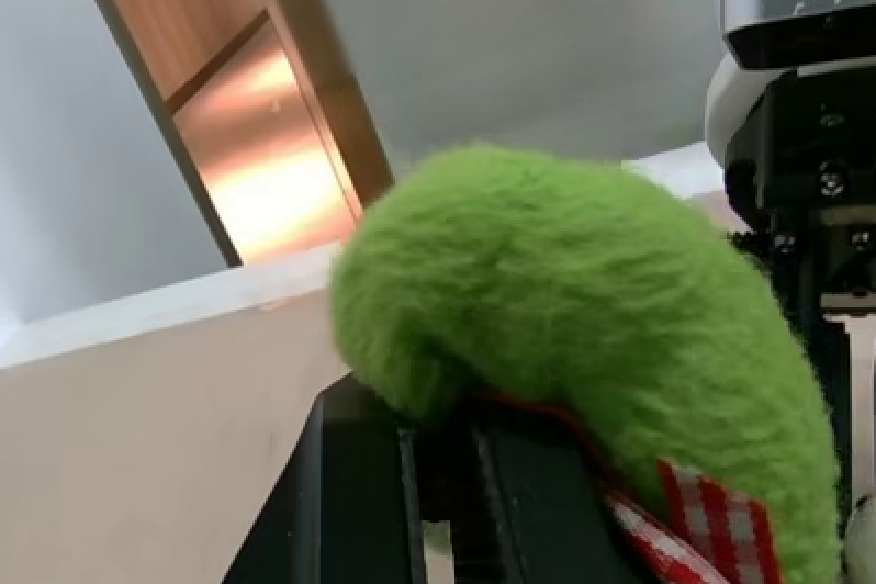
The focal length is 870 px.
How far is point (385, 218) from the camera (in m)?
0.077
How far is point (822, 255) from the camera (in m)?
0.195
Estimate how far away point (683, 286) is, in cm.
6.9
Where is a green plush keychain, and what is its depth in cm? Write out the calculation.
Pixel: (528, 277)
Opposite edges: (371, 209), (837, 473)
Size in the image = √((837 − 371)² + (473 − 209)²) = 536 px
Real size ≈ 4.6 cm
Depth = focal length × real size / size in the image = 870 × 4.6 / 536 = 7.5 cm
